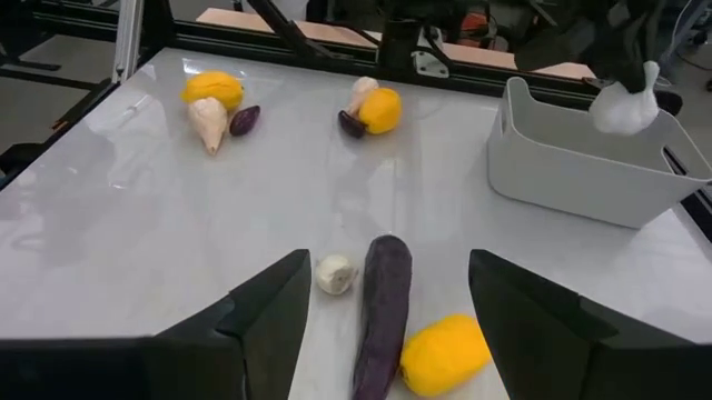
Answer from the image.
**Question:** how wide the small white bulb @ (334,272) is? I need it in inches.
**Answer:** 1.3 in

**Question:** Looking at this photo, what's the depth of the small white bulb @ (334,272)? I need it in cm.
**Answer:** 28.1 cm

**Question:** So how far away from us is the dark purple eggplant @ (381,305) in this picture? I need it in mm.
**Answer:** 257 mm

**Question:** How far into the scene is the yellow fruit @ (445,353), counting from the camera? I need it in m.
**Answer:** 0.232 m

